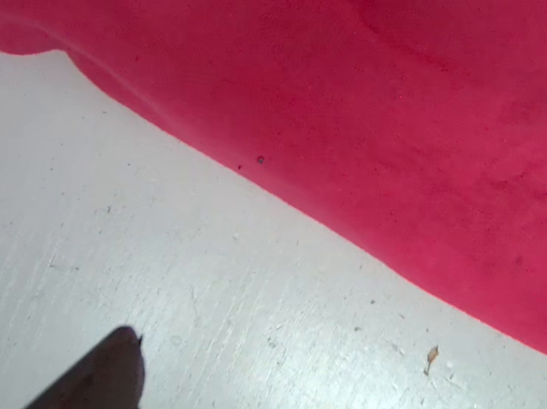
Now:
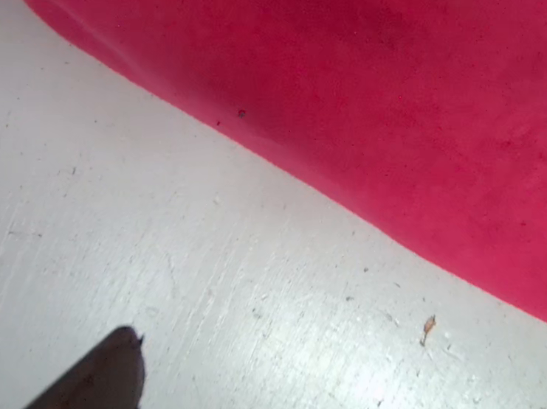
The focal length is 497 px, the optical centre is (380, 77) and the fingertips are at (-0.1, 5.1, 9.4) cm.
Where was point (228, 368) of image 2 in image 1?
[245, 394]
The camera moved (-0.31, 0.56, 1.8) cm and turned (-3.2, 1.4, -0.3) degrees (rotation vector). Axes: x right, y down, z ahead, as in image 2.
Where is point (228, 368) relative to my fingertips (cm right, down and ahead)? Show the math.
In image 1: (245, 394)
Lens distortion: small, but non-square pixels can throw off triangulation
Depth ≈ 17.0 cm
Right of the camera ≈ -5.2 cm
Down from the camera ≈ 9.3 cm
From the fingertips = (right, down, depth) - fingertips = (-5.2, 9.3, 17.0) - (-0.1, 5.1, 9.4) = (-5.1, 4.2, 7.6) cm
Between the fingers? no
